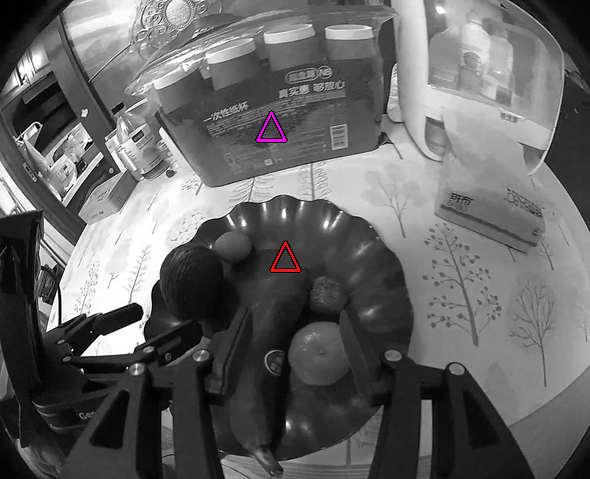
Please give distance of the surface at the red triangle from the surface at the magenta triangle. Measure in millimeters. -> 156
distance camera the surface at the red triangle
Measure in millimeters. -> 216
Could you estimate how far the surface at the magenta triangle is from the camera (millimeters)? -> 236
